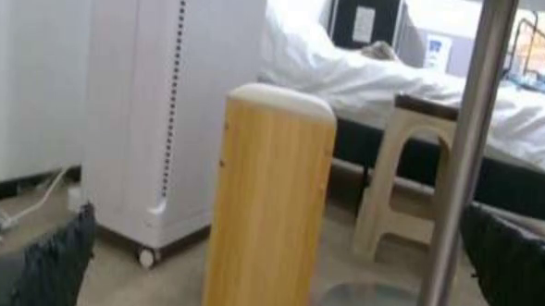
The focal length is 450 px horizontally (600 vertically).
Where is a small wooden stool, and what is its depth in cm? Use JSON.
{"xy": [276, 162], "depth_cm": 95.5}
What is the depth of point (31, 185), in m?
1.496
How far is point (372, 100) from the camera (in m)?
2.037
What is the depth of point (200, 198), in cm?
138.9
